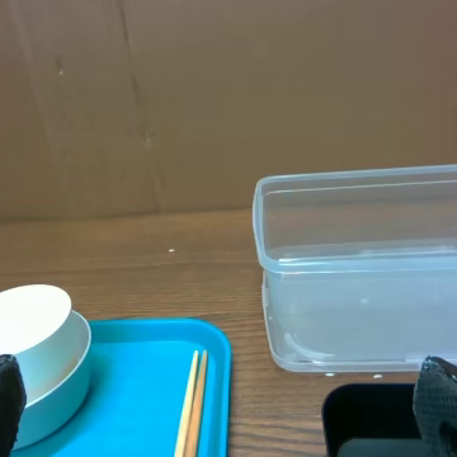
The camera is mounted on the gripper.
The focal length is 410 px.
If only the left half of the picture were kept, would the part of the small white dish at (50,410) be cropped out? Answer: No
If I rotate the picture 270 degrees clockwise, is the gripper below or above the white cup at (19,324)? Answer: Above
